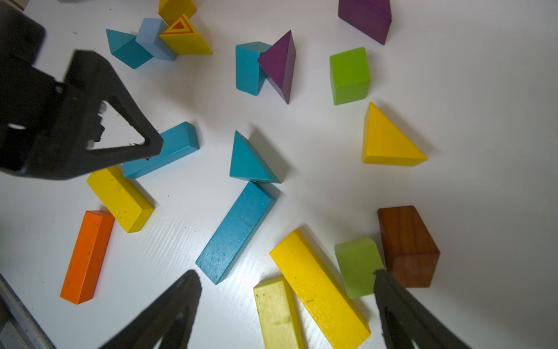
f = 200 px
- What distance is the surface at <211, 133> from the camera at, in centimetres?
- 22.2 cm
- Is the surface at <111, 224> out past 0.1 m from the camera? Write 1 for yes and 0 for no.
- 1
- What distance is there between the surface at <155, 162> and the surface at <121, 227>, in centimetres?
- 8.5 cm
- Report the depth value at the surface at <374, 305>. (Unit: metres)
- 0.161 m
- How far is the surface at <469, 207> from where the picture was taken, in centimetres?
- 15.5 cm
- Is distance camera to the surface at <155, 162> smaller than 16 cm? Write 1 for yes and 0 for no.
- 0
